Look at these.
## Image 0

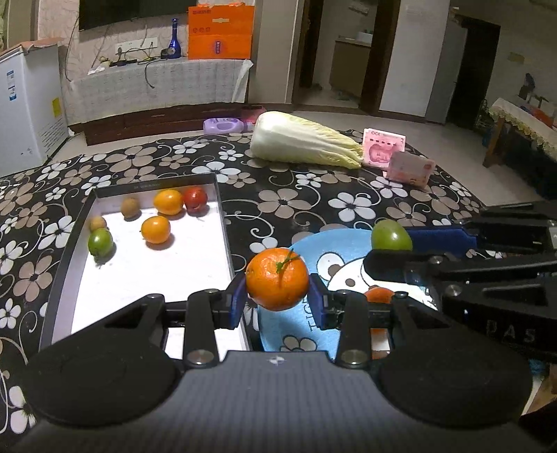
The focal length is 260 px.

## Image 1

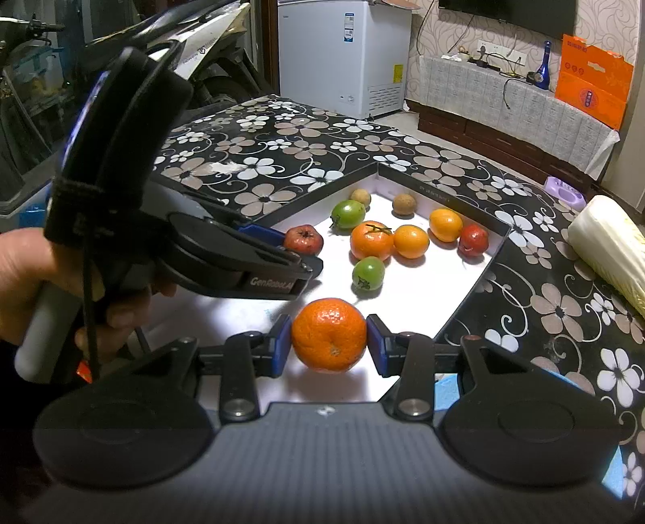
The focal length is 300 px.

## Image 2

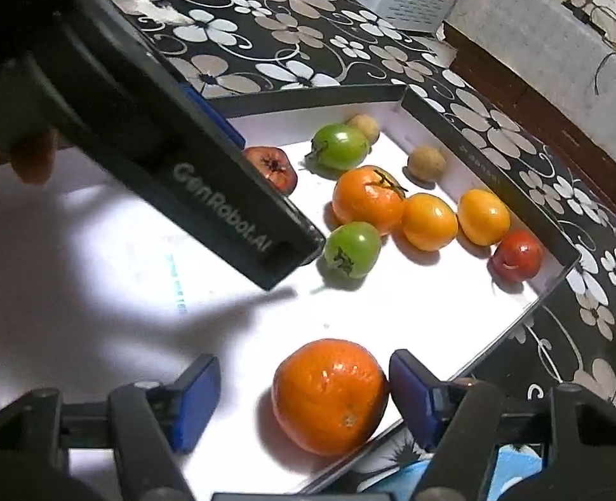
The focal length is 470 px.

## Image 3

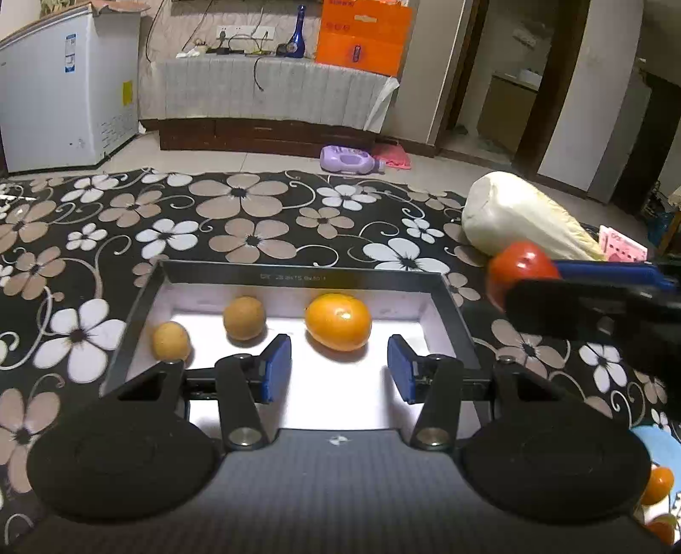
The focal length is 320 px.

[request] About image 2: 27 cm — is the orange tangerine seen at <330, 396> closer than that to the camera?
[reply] Yes
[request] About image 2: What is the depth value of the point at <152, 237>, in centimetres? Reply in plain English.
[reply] Roughly 21.2 cm from the viewpoint.
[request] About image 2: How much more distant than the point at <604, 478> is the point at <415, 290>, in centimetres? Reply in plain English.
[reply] Approximately 19.5 cm.
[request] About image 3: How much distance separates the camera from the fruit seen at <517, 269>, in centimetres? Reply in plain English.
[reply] It's about 10.0 cm away.
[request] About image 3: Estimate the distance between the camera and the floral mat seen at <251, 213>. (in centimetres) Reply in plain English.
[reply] About 29.2 cm from the camera.
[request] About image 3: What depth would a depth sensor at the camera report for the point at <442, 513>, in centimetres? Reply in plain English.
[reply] Close to 3.8 cm.
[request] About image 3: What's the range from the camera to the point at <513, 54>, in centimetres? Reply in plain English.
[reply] That's 248.1 cm.
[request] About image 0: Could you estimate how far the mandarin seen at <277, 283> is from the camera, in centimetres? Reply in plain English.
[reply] Estimated at 14.1 cm.
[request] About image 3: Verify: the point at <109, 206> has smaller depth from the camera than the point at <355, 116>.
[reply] Yes
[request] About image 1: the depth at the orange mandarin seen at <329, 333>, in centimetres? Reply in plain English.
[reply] Estimated at 13.1 cm.
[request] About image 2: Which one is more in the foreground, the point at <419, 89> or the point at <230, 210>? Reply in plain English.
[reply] The point at <230, 210> is nearer.
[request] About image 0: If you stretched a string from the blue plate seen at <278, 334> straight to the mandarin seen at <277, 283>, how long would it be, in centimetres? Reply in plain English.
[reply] 8.2 cm or so.
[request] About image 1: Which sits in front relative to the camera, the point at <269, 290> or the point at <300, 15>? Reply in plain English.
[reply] It looks like the point at <269, 290> is nearer.
